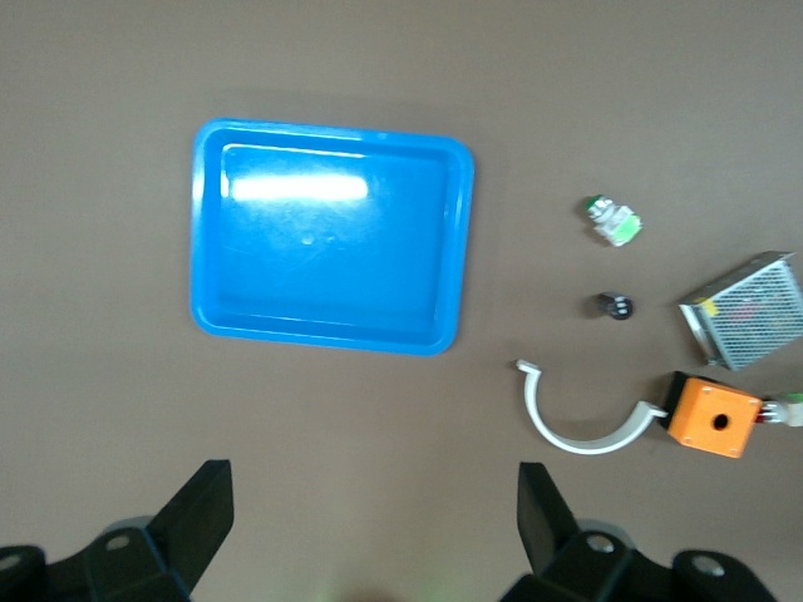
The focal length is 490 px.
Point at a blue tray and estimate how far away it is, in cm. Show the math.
Pixel: (330, 231)
Edge pixels: (192, 225), (464, 248)
Apparent size = √((464 - 192)² + (248 - 225)²) = 273 px
Actual size ≈ 33.4 cm
Depth = focal length · actual size / apparent size = 490 · 33.4 / 273 = 59.9 cm
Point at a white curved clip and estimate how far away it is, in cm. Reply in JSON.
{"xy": [643, 414], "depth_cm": 62.8}
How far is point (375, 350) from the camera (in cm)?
61.2
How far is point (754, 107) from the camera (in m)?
0.578
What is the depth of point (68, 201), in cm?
61.7
